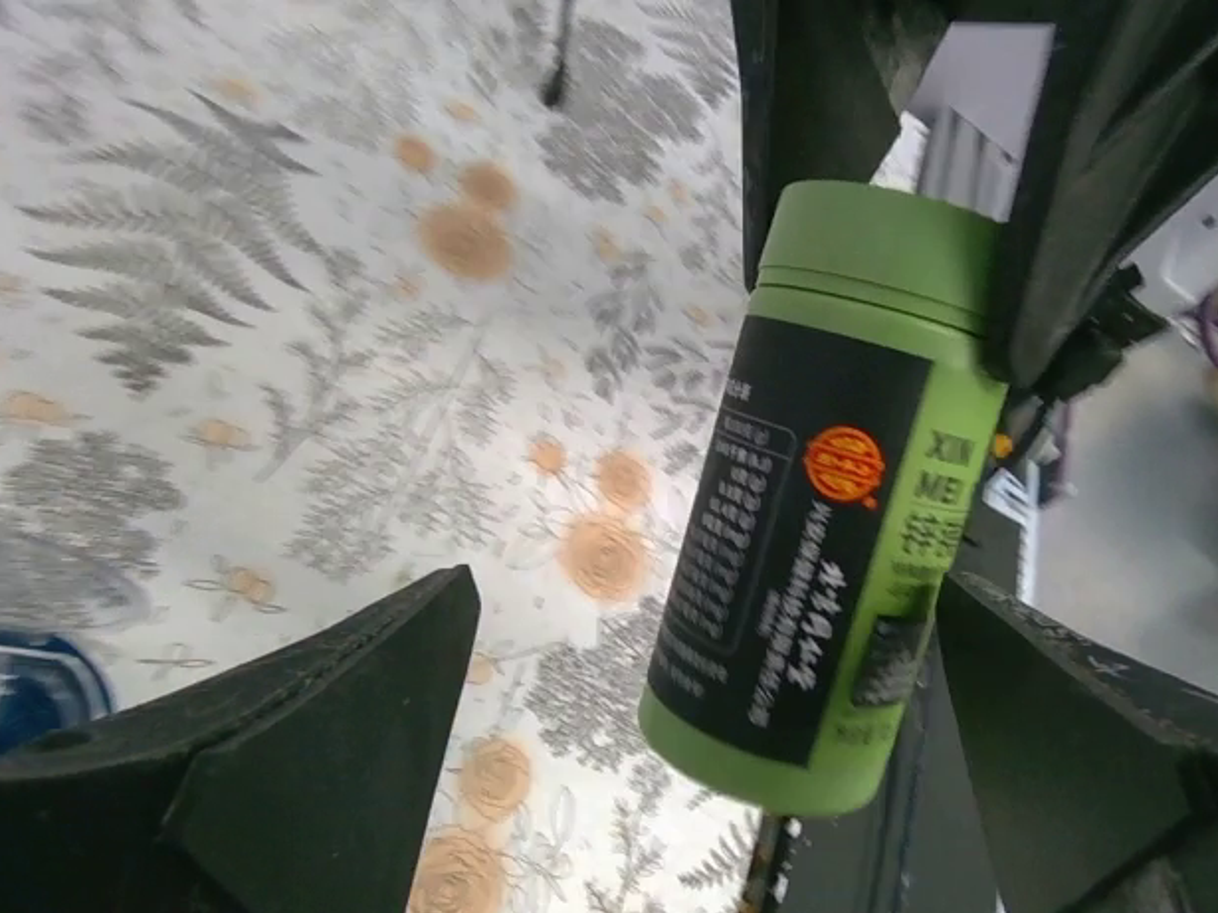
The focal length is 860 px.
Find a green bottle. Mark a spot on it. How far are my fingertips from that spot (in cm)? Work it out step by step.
Where the fingertips would meet: at (702, 592), depth ≈ 14.9 cm
Green bottle: at (860, 395), depth ≈ 13.7 cm
Ahead = object depth − fingertip depth = 13.7 − 14.9 = -1.2 cm
Right of the fingertips ≈ 2.5 cm
Down from the fingertips ≈ -3.3 cm
Total distance = √(ahead² + right² + down²) = √((-1.2)² + 2.5² + (-3.3)²) = 4.3 cm
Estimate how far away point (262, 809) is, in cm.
8.1
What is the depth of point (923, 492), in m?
0.144
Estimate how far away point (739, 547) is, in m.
0.144
